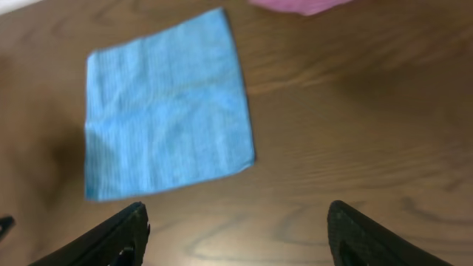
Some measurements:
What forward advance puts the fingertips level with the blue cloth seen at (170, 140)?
approximately 11.4 in

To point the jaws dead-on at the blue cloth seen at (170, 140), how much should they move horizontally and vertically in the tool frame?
left 4.3 in and down 4.4 in

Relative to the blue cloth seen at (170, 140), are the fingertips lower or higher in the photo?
lower

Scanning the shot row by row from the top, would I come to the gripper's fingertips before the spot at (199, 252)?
yes

